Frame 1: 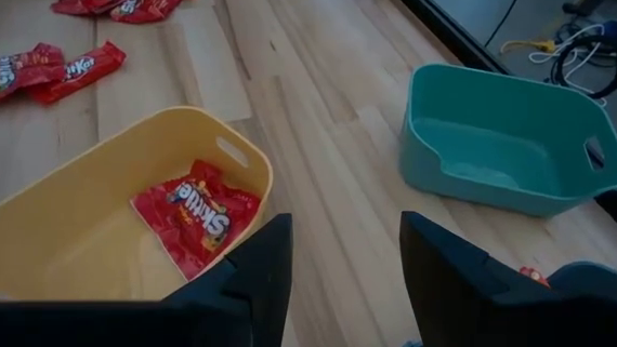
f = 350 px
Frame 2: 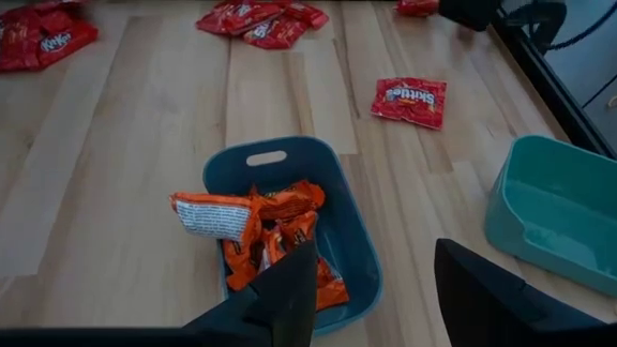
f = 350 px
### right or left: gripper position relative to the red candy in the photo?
left

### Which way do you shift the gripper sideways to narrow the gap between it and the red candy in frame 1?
left

